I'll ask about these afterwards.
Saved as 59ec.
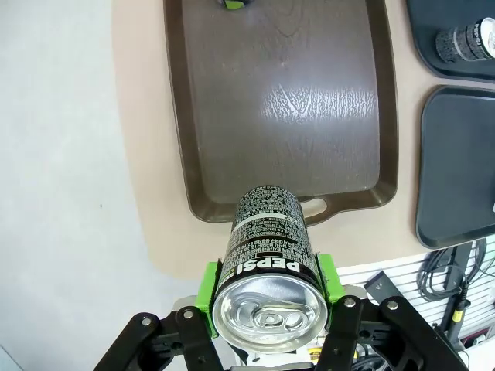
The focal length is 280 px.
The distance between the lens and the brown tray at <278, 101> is 343 mm.
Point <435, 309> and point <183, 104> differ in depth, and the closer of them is point <183, 104>.
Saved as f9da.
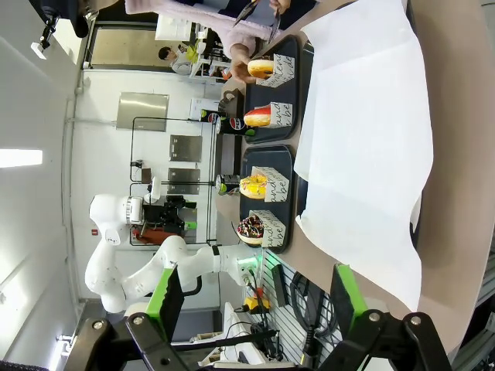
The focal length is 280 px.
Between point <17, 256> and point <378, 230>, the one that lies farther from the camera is point <17, 256>.
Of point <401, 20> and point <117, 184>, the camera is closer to point <401, 20>.
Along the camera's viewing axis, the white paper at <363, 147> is 380 mm out.
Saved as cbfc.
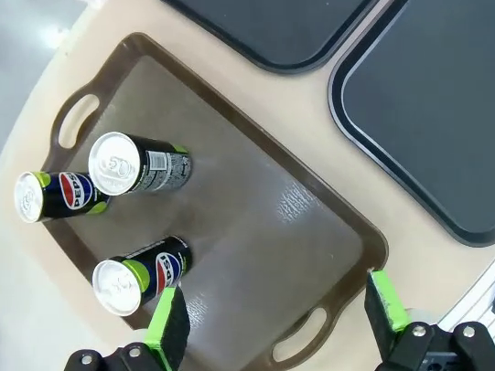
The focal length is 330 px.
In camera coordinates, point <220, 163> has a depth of 356 mm.
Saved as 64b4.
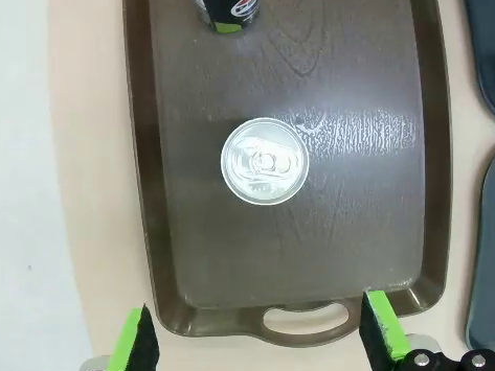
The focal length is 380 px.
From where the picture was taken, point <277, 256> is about 354 mm away.
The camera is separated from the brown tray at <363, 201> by 347 mm.
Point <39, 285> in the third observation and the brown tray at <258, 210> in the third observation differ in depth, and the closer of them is the brown tray at <258, 210> in the third observation.
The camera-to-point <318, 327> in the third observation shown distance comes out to 338 mm.
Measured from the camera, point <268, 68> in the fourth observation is 325 mm away.
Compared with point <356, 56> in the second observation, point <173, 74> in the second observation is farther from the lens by 4009 mm.
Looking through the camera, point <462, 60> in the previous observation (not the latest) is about 293 mm away.
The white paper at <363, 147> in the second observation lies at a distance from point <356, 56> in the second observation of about 143 mm.
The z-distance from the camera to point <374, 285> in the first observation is 602 mm.
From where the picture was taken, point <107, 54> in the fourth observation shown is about 321 mm away.
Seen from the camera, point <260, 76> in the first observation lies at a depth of 332 mm.
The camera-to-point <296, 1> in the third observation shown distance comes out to 329 mm.
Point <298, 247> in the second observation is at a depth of 579 mm.
